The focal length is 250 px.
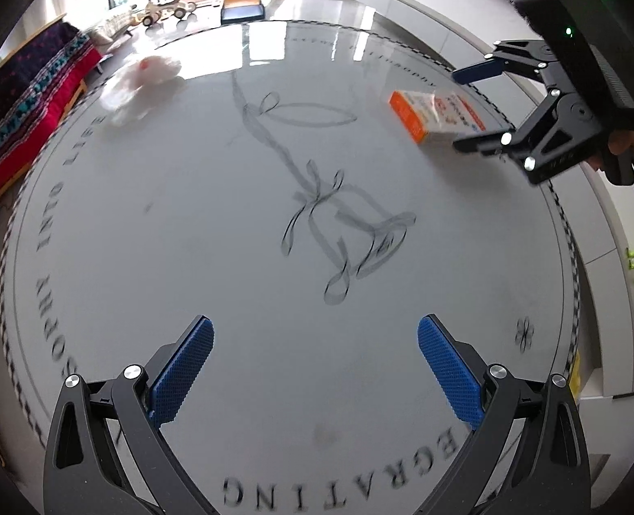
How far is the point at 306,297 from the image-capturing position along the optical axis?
0.15 metres

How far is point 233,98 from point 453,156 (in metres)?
0.23

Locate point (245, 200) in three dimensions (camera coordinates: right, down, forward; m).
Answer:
(-0.050, -0.039, 0.167)

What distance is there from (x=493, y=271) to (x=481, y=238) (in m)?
0.03

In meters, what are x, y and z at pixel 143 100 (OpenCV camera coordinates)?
(-0.204, -0.184, 0.200)

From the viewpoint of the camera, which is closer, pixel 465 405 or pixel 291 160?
pixel 465 405

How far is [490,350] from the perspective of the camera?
0.494ft

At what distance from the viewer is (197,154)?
17.8cm

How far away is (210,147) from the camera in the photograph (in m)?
0.18

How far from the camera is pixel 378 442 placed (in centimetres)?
12.1

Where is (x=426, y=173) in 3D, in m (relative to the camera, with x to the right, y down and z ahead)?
(0.097, -0.074, 0.200)

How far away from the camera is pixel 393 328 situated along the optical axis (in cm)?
14.9

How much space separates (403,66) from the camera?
11.11 inches

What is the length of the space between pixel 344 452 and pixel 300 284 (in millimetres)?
110

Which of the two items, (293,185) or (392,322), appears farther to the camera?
(293,185)

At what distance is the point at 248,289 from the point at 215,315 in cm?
2.5

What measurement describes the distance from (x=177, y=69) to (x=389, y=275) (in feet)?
1.10

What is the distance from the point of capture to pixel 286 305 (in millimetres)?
146

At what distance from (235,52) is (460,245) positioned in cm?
36.1

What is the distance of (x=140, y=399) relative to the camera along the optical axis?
5.4 centimetres

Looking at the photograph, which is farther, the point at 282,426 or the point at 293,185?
the point at 293,185

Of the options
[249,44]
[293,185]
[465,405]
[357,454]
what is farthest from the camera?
[249,44]

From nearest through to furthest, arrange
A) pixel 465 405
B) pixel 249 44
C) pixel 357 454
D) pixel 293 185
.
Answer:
1. pixel 465 405
2. pixel 357 454
3. pixel 293 185
4. pixel 249 44
